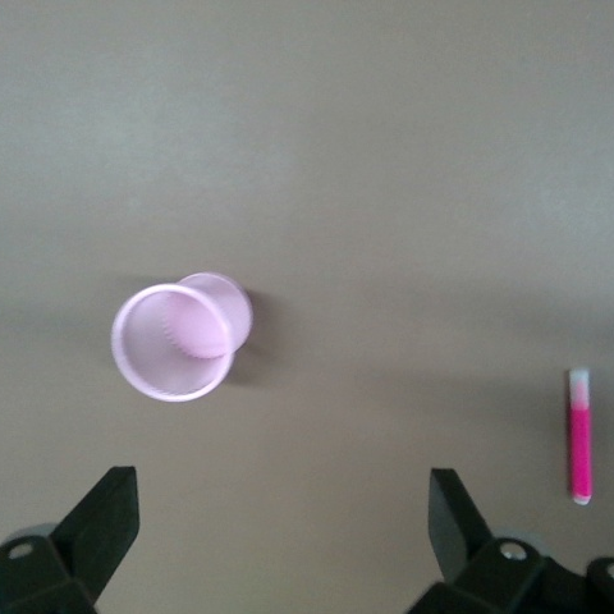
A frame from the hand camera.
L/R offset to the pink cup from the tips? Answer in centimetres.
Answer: 11.7 left
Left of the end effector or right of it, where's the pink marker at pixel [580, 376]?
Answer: right
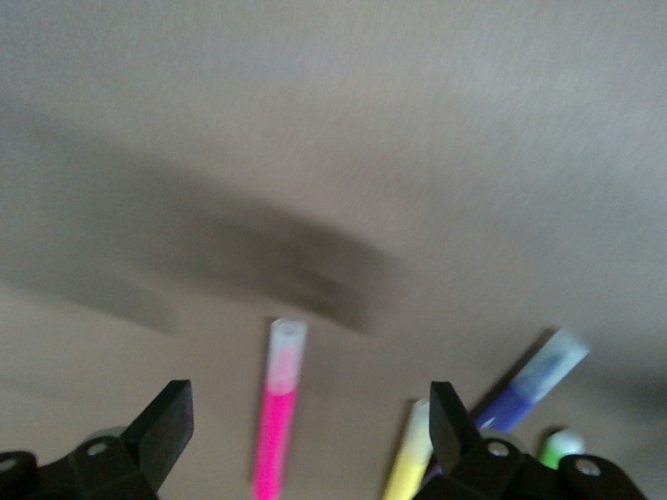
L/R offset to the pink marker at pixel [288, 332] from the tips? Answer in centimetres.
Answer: 1.2 left
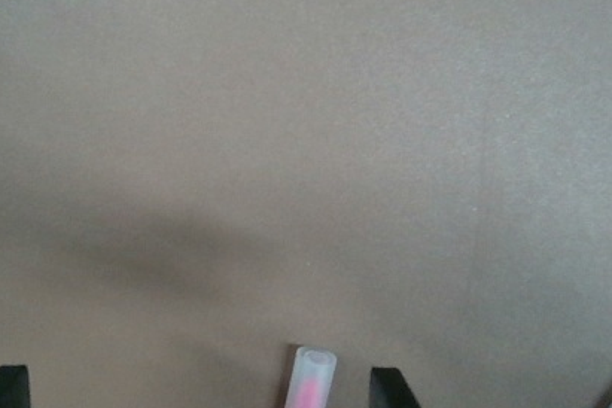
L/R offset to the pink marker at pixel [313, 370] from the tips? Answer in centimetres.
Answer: 4.0 right
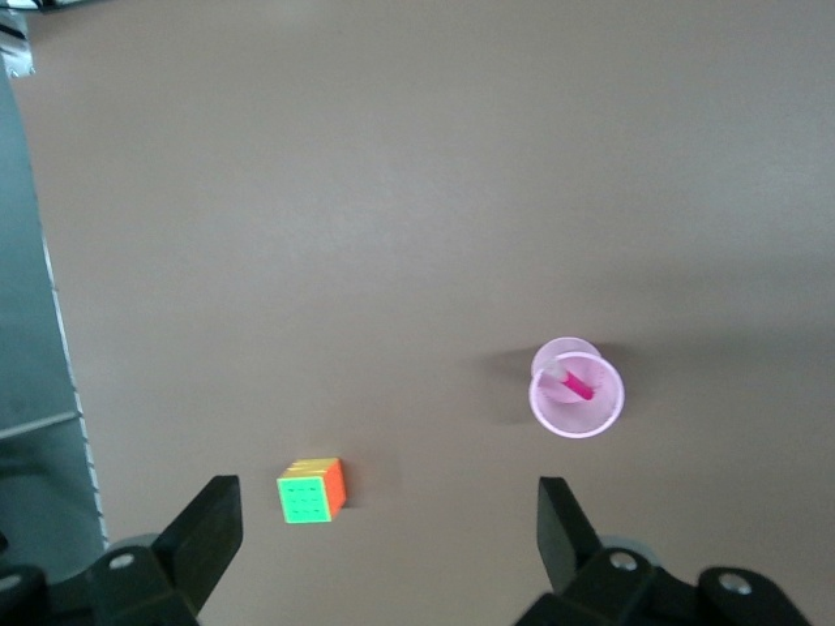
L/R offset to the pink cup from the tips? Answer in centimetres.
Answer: 17.6 right
